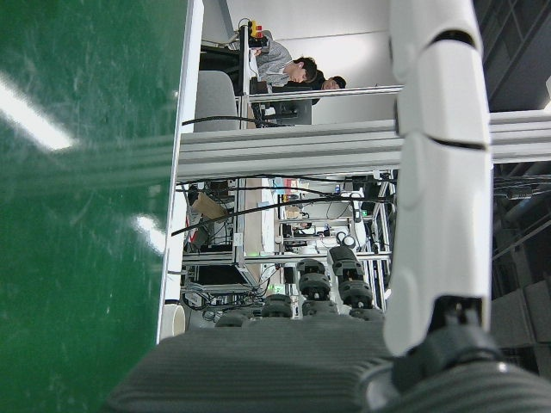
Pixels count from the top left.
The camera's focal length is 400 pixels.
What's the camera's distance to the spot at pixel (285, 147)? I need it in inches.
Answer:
20.3 in
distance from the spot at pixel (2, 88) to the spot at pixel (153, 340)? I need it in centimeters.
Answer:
21.1 cm
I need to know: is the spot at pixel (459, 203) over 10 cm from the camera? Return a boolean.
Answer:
false
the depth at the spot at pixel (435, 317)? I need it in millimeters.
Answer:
68 mm
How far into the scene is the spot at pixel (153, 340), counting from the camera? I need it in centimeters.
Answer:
30.6 cm
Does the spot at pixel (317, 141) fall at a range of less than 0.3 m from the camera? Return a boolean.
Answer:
false
